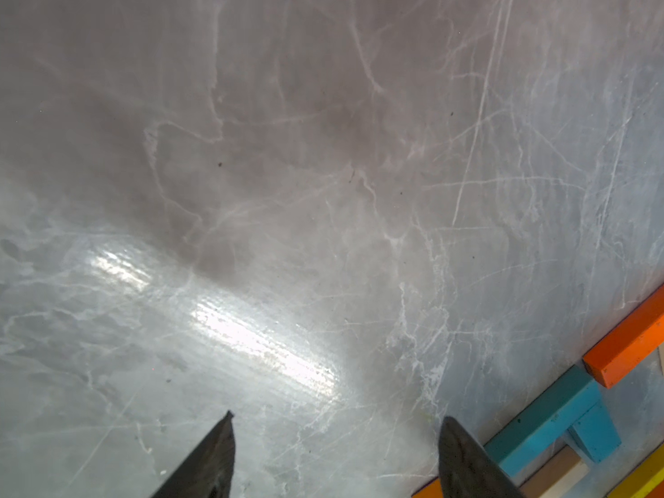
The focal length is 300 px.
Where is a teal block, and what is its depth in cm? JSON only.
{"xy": [571, 396], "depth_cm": 21.2}
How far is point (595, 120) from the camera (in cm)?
14.7
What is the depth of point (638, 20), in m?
0.134
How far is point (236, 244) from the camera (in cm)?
11.9
